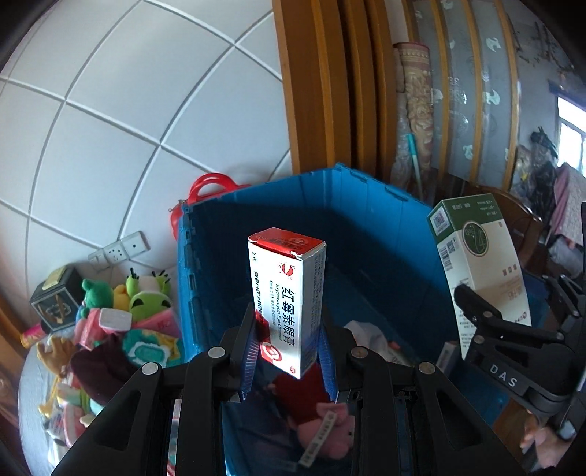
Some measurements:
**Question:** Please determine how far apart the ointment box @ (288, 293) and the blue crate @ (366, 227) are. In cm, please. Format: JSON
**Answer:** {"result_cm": 45.4}

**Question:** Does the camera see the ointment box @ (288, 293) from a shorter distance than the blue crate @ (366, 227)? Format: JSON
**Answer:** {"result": true}

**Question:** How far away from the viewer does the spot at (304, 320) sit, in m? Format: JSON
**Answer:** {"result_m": 0.091}

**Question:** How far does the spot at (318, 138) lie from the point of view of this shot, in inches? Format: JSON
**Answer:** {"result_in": 28.2}

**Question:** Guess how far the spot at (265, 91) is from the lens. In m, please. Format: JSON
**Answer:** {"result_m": 0.640}

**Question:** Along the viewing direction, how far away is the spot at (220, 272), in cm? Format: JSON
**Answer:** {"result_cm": 53.2}

